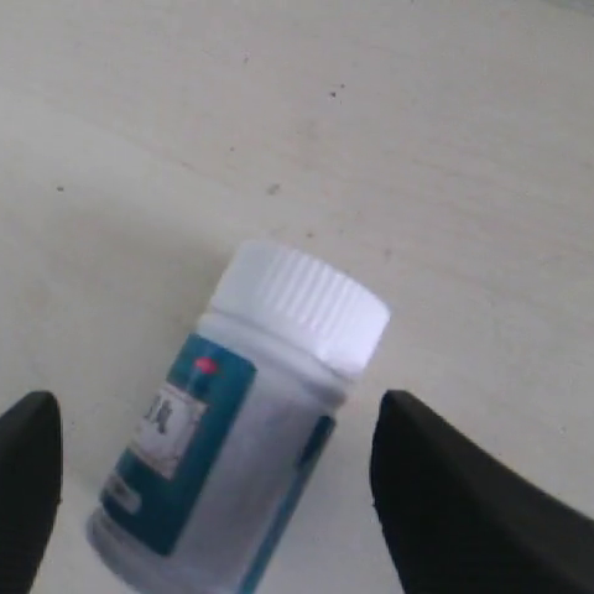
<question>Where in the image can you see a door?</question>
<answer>I can't find the door in this picture.</answer>
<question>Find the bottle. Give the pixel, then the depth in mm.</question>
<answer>(228, 427), 106 millimeters</answer>
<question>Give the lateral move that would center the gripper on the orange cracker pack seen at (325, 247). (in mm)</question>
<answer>I can't see the orange cracker pack here.</answer>
